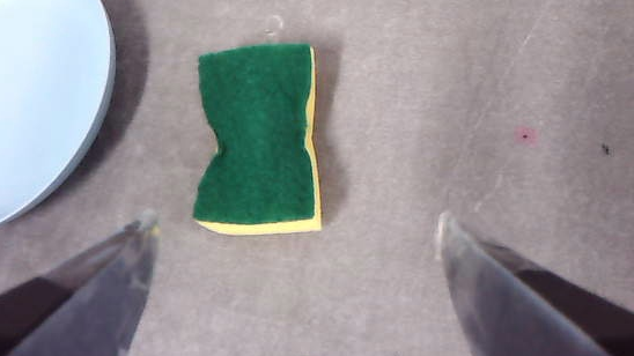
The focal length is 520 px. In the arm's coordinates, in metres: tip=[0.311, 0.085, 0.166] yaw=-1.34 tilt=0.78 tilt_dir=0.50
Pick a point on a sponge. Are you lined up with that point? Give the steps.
Sponge: pixel (259, 187)
Going straight down, the gripper lands at: (369, 282)
Offset right in the image ≈ -0.051 m
Offset up in the image ≈ 0.043 m
Image right, in the arm's axes = (cos(yaw), sin(yaw)) = (cos(-1.34), sin(-1.34)) = (0.229, -0.973)
Image up, in the arm's axes = (-sin(yaw), cos(yaw)) = (0.973, 0.229)
Move = offset right * image right + offset up * image up = -0.051 * (0.229, -0.973) + 0.043 * (0.973, 0.229) = (0.030, 0.059) m
Target = tip + move = (0.311, 0.085) + (0.030, 0.059) = (0.341, 0.144) m
Length of the move = sqrt(0.030^2 + 0.059^2) = 0.066 m
Lined up (within 0.02 m)? 0.066 >= 0.02, so no
